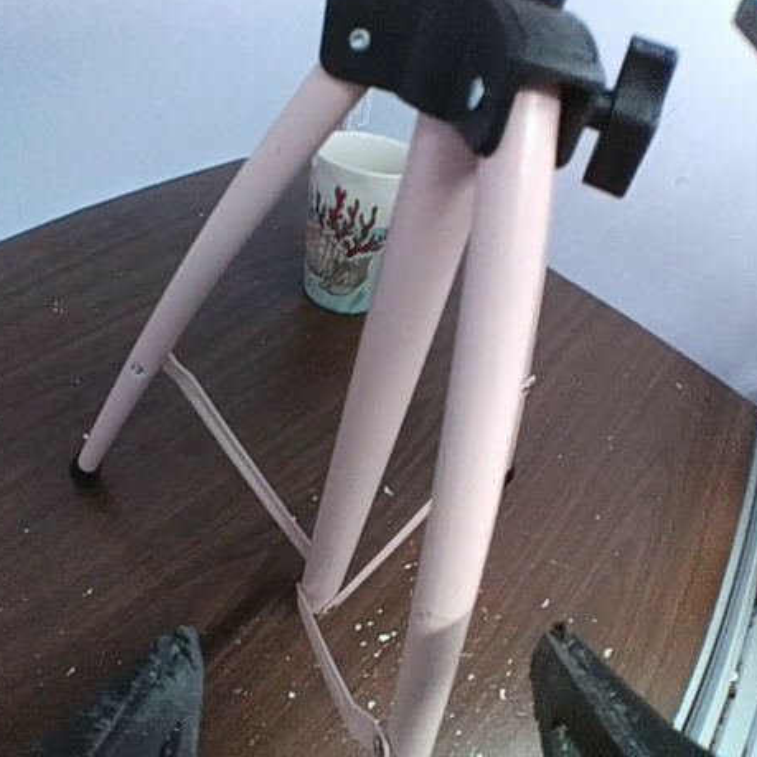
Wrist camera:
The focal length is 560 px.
Are my fingertips within 31 cm of the thin pink rod at (190, 282)?
1. Yes
2. No
Answer:
1
